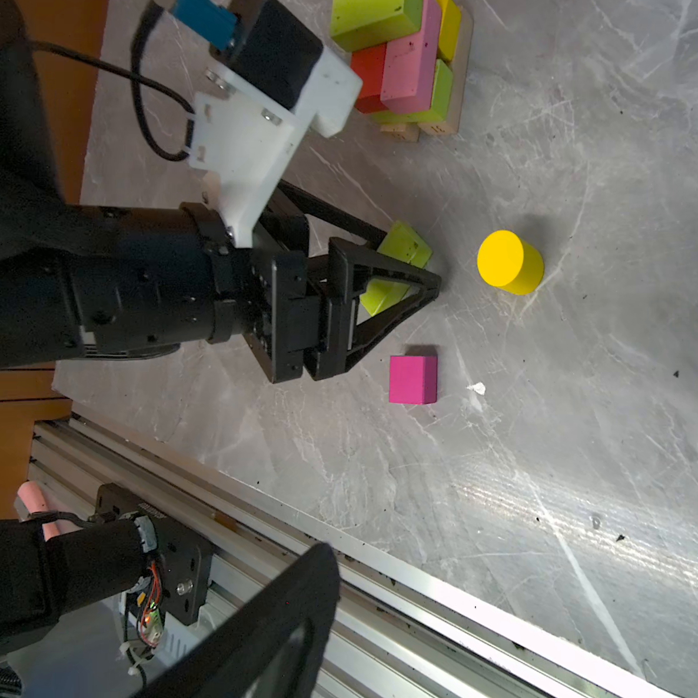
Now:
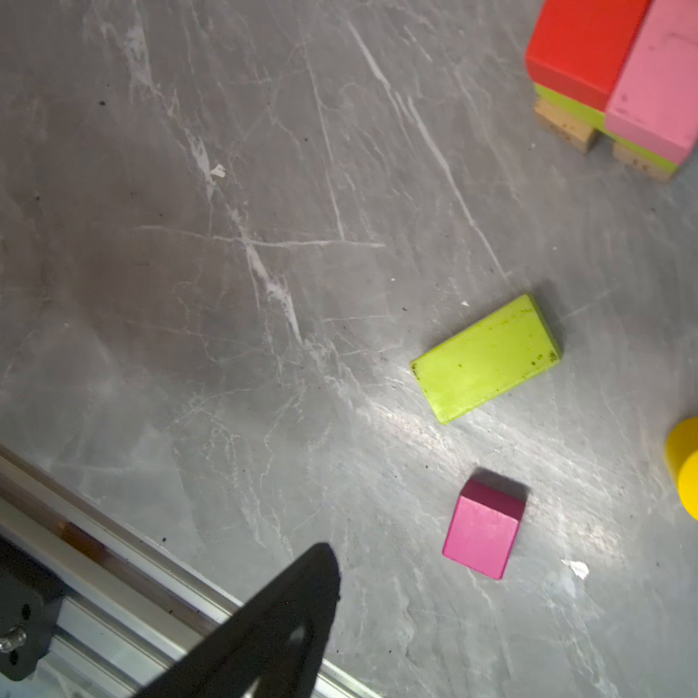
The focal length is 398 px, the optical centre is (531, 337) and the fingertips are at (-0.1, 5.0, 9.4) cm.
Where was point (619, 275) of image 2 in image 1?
[449, 191]
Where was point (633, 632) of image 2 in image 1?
[525, 422]
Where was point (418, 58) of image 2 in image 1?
[338, 144]
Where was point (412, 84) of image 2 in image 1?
[338, 157]
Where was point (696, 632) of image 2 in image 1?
[564, 401]
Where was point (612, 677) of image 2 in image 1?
[523, 466]
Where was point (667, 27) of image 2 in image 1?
[393, 54]
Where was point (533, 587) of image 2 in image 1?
[456, 415]
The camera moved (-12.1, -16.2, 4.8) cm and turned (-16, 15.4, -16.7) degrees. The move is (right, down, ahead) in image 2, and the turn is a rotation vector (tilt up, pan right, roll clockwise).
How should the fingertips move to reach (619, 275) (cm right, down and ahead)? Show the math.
Same point in image 1: (449, 191)
Lens distortion: small
Without the rotation = (449, 191) rotated by (16, -15.4, 16.7) degrees = (382, -17)
Shift in y = -17 - 275 = -292 px
Pixels from centre = -17 - 337 = -354 px
Depth = (focal length * move down - pixels from centre * move ahead) / shift = (398 * (-16.2) - (-354) * 4.8) / (-292) = (-6447.6 - (-1699.2)) / (-292) = -4748.4 / (-292) = 16.3 cm
Right of the camera = (x - centre x) * depth / focal length = (619 - 531) * 16.3 / 398 = 3.6 cm
Down from the camera = (y - centre y) * depth / focal length = (275 - 337) * 16.3 / 398 = -2.5 cm
From the fingertips = (right, down, depth) - fingertips = (3.6, -2.5, 16.3) - (-0.1, 5.0, 9.4) = (3.7, -7.5, 6.9) cm
Is that point where the fingertips would close? no
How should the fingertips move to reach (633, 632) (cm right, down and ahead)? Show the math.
Same point in image 1: (525, 422)
Lens distortion: small
Without the rotation = (525, 422) rotated by (16, -15.4, 16.7) degrees = (408, 290)
Shift in y = 290 - 632 = -342 px
Pixels from centre = 290 - 337 = -47 px
Depth = (focal length * move down - pixels from centre * move ahead) / shift = (398 * (-16.2) - (-47) * 4.8) / (-342) = (-6447.6 - (-225.6)) / (-342) = -6222 / (-342) = 18.2 cm
Right of the camera ≈ 4.7 cm
Down from the camera ≈ 12.7 cm
From the fingertips = (right, down, depth) - fingertips = (4.7, 12.7, 18.2) - (-0.1, 5.0, 9.4) = (4.8, 7.7, 8.8) cm
Is that point where the fingertips would close? no
